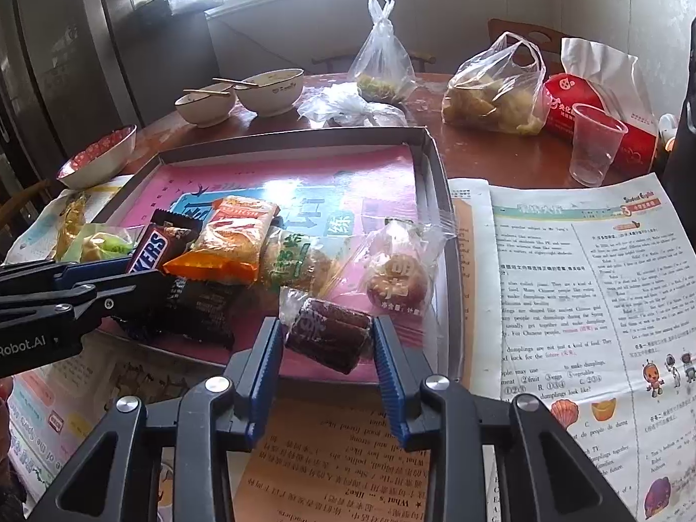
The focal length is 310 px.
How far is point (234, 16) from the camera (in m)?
1.018
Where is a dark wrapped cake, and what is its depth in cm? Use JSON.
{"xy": [330, 333], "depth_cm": 11.2}
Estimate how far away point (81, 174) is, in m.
0.351
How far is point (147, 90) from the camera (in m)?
0.807
